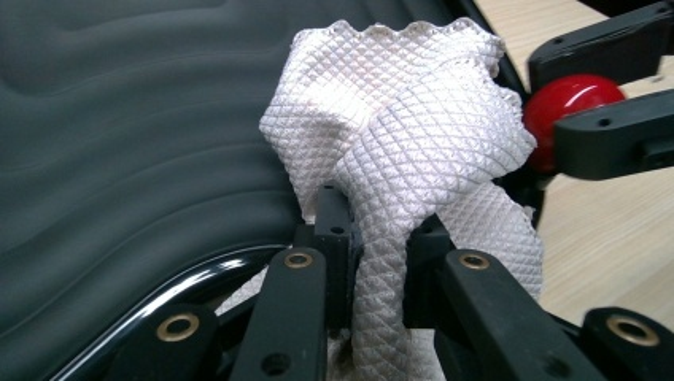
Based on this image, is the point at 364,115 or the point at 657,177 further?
the point at 657,177

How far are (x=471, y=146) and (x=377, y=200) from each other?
0.085ft

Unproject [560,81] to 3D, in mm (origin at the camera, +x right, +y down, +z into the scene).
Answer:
(75, -37, 115)

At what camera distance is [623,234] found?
0.256m

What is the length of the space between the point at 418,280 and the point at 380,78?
0.184ft

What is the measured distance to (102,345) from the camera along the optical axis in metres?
0.085

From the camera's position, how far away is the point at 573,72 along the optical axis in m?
0.124

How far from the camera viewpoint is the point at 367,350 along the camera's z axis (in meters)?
0.083

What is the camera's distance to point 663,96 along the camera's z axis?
0.296ft

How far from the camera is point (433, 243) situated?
0.255ft

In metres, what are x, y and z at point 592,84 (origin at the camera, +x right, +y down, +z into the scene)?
(0.082, -0.034, 0.109)

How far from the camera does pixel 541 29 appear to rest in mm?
430

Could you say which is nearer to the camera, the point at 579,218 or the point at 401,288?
the point at 401,288

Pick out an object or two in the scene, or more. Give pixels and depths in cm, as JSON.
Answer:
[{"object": "bunched white waffle cloth", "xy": [406, 135], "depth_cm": 8.5}]

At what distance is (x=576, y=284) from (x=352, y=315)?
0.709 feet

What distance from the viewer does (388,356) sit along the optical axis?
8.2 centimetres

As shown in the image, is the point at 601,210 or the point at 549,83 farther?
the point at 601,210

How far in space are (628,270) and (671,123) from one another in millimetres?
204
